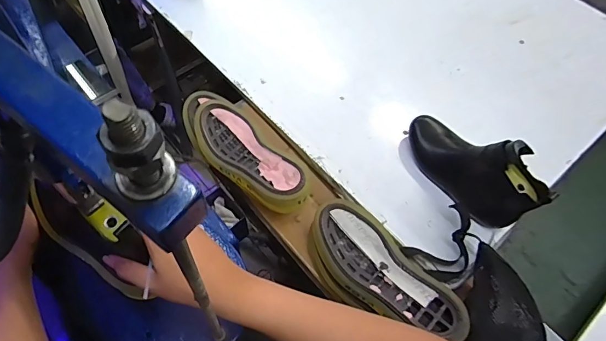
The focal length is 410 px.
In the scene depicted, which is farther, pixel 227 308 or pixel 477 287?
pixel 477 287

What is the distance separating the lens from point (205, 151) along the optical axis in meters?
0.720

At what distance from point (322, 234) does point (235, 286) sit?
264 mm

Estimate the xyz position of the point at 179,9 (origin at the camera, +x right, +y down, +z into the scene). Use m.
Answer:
(-0.295, -0.385, 0.940)

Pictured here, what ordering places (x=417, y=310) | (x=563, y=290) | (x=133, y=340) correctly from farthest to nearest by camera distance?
(x=563, y=290), (x=417, y=310), (x=133, y=340)

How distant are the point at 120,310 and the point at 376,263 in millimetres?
380

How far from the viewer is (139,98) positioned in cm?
123.4

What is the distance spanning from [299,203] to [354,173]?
138 mm

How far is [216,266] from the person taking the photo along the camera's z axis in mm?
426

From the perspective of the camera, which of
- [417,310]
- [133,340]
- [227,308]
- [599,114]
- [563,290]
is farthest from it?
[599,114]

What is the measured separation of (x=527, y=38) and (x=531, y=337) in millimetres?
657

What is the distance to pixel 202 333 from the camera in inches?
19.11

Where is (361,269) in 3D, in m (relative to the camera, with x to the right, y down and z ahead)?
(0.089, 0.156, 0.649)

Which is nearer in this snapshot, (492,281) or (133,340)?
(133,340)

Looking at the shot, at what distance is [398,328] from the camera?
1.464 feet

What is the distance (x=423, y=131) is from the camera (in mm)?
779

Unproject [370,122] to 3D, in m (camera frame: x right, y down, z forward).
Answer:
(0.132, -0.096, 0.830)

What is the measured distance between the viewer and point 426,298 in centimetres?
61.3

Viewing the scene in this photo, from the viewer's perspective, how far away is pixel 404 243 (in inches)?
27.66

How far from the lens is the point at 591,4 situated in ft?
3.463

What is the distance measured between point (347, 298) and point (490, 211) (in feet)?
0.887

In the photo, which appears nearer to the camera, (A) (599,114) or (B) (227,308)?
(B) (227,308)

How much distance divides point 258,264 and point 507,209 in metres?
0.946
